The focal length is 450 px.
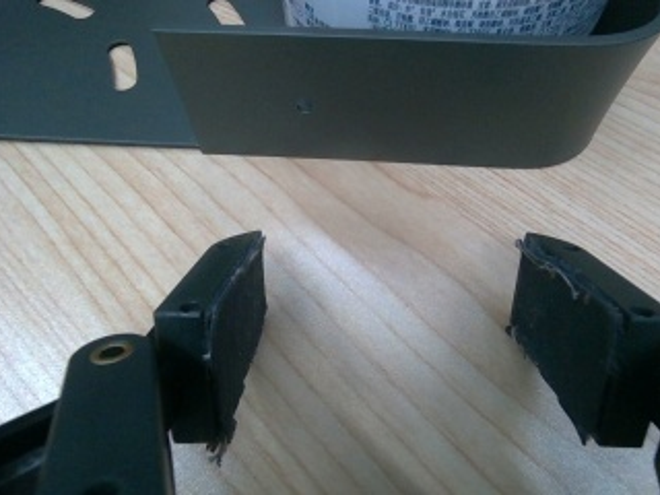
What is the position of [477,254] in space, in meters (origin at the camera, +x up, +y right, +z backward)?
(-0.002, 0.038, -0.115)

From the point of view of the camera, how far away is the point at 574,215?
0.120 m

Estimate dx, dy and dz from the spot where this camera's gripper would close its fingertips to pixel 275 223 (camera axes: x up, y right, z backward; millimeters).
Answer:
(13, -28, -10)

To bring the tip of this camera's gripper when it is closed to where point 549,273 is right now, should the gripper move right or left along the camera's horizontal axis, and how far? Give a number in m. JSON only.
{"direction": "right", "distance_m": 0.025}

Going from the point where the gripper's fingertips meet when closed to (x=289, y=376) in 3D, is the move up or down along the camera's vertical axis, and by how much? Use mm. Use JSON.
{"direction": "down", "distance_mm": 23}

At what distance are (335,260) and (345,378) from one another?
30 millimetres

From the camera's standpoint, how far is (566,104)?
10.8 centimetres

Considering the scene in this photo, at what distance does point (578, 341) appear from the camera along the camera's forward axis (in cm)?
6.9

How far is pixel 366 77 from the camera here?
0.105 metres

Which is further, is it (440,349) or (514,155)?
(514,155)

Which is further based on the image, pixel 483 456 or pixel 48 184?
pixel 48 184

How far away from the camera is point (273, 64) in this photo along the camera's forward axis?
104 millimetres

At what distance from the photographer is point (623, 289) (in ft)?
0.215

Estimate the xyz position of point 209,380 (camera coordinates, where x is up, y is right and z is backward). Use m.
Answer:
(-0.019, -0.017, -0.064)

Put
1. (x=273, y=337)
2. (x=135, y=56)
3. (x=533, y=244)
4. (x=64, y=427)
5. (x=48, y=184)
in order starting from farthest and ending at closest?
(x=135, y=56), (x=48, y=184), (x=273, y=337), (x=533, y=244), (x=64, y=427)

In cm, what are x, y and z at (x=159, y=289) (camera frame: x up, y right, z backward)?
(-1.1, -4.2, -11.3)

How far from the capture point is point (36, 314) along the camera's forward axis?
111 millimetres

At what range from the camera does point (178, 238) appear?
121mm

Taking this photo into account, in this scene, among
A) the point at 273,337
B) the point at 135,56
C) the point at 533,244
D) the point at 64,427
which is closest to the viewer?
the point at 64,427

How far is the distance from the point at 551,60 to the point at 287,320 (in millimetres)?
84

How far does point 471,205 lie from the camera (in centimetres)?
12.3

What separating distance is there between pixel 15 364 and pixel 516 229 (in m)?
0.127

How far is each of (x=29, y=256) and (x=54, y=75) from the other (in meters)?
0.070

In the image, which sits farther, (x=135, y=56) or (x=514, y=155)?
(x=135, y=56)

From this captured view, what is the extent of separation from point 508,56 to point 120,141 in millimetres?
110

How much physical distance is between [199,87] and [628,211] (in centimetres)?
11.8

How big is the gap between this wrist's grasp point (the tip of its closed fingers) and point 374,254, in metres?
0.006
